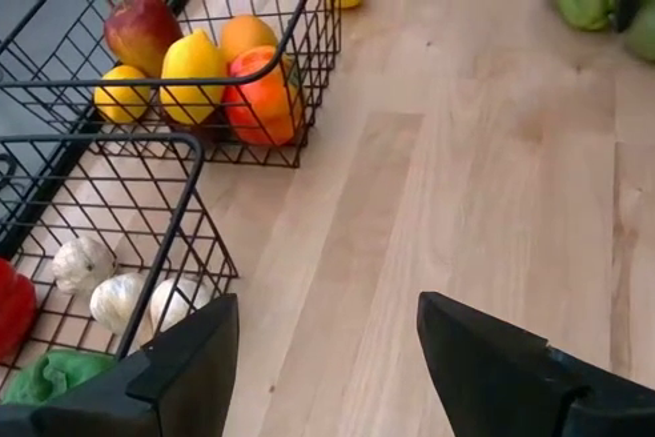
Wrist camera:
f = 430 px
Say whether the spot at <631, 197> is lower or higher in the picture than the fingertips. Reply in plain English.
In the picture, the spot at <631, 197> appears higher than the fingertips.
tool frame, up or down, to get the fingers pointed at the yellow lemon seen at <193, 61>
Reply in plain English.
For pointing at the yellow lemon seen at <193, 61>, the required vertical shift in gripper coordinates is up.
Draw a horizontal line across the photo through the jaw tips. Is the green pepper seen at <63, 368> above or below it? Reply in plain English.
In the photo, the green pepper seen at <63, 368> is below the jaw tips.
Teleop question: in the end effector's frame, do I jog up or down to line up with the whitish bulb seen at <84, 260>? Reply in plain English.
To aim directly at the whitish bulb seen at <84, 260>, the end effector must shift, in its own frame, down.
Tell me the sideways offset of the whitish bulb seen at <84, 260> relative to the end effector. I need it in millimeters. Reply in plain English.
Compared with the fingertips, the whitish bulb seen at <84, 260> sits off to the side by 175 mm to the left.
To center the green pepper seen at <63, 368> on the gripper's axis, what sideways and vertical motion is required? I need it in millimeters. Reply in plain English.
To line the gripper up with the green pepper seen at <63, 368> in its own frame, it should move 143 mm to the left and 100 mm down.
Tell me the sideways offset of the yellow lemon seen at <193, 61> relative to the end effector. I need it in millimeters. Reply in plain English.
Compared with the fingertips, the yellow lemon seen at <193, 61> sits off to the side by 83 mm to the left.
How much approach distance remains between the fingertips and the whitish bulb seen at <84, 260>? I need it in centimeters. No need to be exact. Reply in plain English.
Measured along the approach axis, the fingertips are short of the whitish bulb seen at <84, 260> by 23 cm.
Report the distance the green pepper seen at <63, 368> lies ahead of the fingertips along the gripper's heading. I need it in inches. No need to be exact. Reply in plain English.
The fingertips would come level with the green pepper seen at <63, 368> after a forward move of 5 in.
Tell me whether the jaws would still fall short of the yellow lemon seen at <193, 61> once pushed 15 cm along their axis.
Yes.
